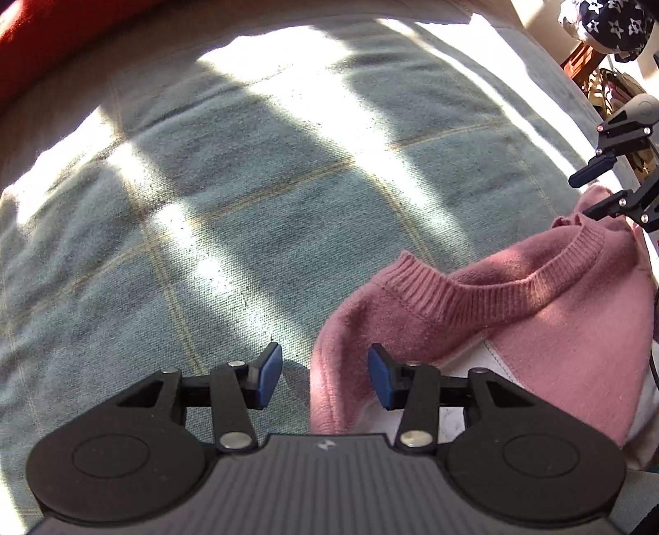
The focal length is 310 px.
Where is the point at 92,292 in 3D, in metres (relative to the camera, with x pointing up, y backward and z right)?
(-0.011, -0.162, -0.155)

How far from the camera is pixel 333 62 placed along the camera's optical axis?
0.23 meters

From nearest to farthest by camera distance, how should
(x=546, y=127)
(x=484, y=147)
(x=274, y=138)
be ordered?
(x=274, y=138) < (x=484, y=147) < (x=546, y=127)

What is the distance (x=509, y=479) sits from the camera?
42 millimetres

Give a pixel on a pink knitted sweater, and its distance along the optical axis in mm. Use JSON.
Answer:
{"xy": [547, 321], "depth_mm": 170}

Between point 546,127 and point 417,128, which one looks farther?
point 546,127

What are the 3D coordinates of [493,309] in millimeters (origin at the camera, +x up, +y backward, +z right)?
(-20, -164, 101)

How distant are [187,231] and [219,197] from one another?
0.101 feet

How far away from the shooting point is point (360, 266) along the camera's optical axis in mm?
188

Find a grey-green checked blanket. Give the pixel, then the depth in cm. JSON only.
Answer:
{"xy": [246, 197], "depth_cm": 19.0}

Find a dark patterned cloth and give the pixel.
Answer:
(609, 24)

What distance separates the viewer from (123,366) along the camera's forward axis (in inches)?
6.05

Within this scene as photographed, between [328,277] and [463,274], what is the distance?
8.0 centimetres

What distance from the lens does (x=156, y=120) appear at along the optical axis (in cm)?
19.8

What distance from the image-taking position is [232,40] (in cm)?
22.8

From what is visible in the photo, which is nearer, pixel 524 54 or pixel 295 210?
pixel 295 210

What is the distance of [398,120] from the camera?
22.3 centimetres

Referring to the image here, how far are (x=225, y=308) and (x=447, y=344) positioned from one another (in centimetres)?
12.9

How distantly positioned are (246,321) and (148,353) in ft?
0.21

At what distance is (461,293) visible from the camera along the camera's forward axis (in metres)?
0.15
